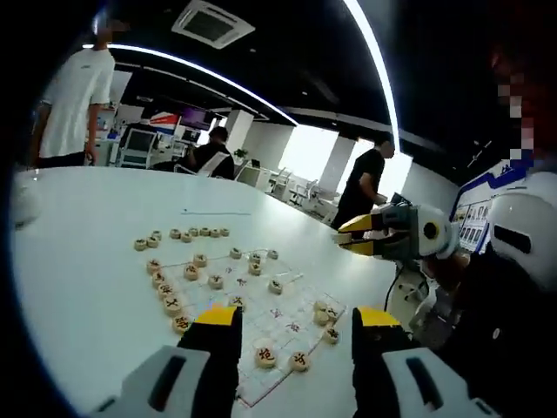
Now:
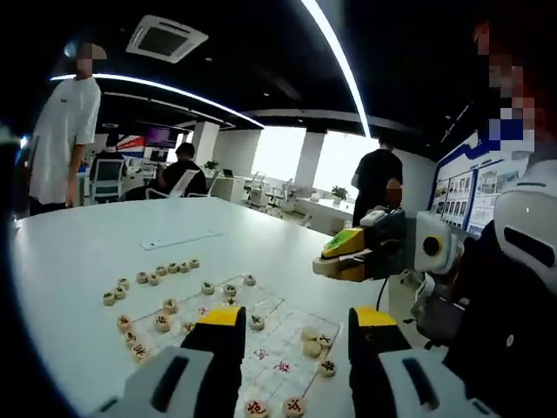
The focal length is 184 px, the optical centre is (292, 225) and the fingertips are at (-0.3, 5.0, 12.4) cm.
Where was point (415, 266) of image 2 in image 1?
[419, 251]
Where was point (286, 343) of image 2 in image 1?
[300, 309]
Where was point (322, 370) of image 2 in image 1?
[327, 336]
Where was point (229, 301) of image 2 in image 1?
[254, 266]
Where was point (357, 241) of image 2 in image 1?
[365, 223]
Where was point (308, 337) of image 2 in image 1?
[319, 308]
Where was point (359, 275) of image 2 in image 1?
[368, 249]
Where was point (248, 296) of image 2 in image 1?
[270, 266]
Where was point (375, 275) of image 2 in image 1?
[383, 254]
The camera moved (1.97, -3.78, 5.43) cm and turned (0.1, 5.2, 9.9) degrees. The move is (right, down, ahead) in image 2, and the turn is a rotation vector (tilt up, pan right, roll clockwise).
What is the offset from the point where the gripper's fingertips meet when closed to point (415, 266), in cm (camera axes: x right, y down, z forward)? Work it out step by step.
Same point in image 1: (419, 251)
Lens distortion: too large to triangulate
Depth ≈ 16.9 cm
Right of the camera ≈ 13.8 cm
Down from the camera ≈ 4.7 cm
From the fingertips = (right, down, depth) − fingertips = (13.8, 4.7, 16.9) − (-0.3, 5.0, 12.4) = (14.1, -0.3, 4.5) cm
Between the fingers? no
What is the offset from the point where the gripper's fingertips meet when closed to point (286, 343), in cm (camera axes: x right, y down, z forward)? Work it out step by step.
Same point in image 1: (300, 309)
Lens distortion: too large to triangulate
Depth ≈ 24.1 cm
Right of the camera ≈ -0.9 cm
Down from the camera ≈ 18.3 cm
From the fingertips = (right, down, depth) − fingertips = (-0.9, 18.3, 24.1) − (-0.3, 5.0, 12.4) = (-0.6, 13.3, 11.7) cm
Between the fingers? no
